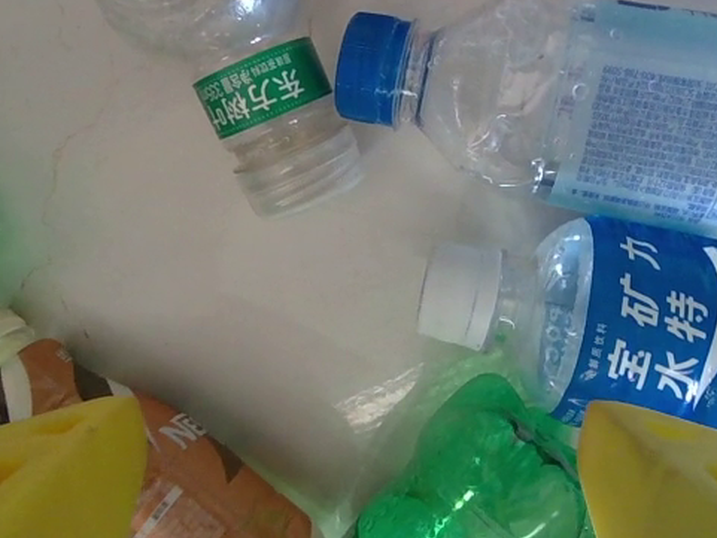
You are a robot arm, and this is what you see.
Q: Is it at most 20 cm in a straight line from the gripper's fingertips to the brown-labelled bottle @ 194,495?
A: yes
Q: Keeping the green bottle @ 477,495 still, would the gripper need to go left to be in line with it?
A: no
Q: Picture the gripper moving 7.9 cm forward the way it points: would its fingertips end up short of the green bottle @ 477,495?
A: no
